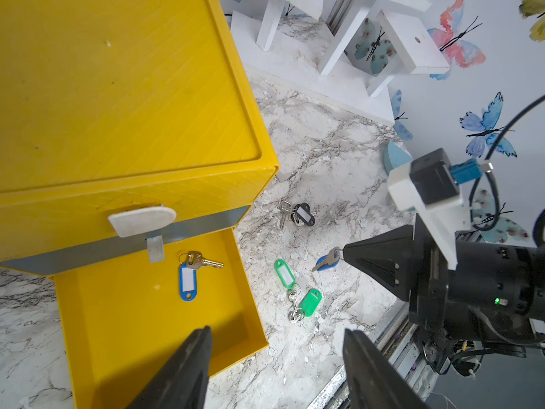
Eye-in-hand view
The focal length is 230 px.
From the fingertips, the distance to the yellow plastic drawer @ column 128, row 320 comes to 271 mm.
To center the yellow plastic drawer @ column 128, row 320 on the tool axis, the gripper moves 181 mm to the left and 153 mm down.
